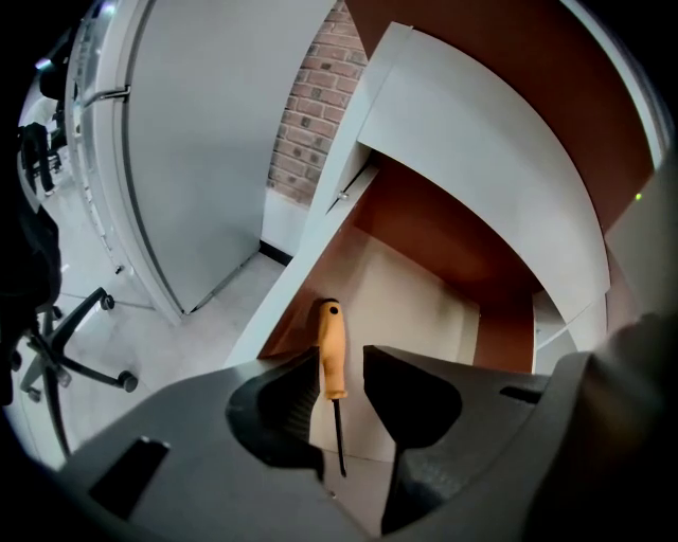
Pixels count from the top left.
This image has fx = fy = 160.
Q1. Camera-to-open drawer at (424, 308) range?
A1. 0.219 metres

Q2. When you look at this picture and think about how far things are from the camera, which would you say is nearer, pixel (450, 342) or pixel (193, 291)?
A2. pixel (450, 342)

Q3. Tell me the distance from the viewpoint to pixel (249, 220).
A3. 0.625 metres

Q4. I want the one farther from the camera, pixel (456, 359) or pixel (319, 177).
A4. pixel (319, 177)

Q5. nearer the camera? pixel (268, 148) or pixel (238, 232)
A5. pixel (268, 148)

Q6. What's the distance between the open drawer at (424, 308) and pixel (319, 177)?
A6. 0.617 metres

